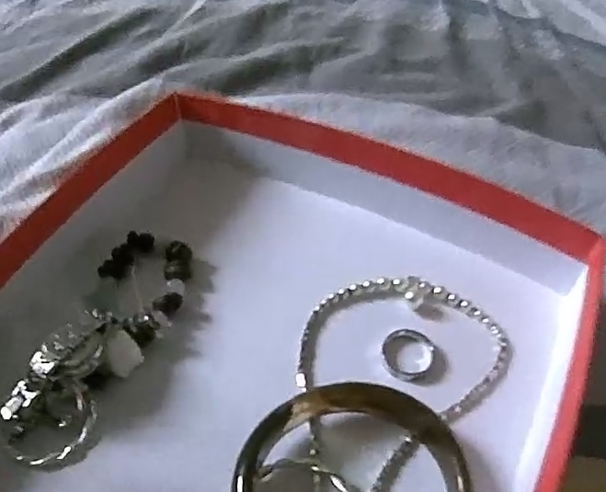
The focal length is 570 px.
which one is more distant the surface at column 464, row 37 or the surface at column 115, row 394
the surface at column 464, row 37
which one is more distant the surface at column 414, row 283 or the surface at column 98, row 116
the surface at column 98, row 116
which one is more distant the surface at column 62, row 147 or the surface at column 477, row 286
the surface at column 62, row 147
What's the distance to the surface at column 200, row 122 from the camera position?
0.269 m
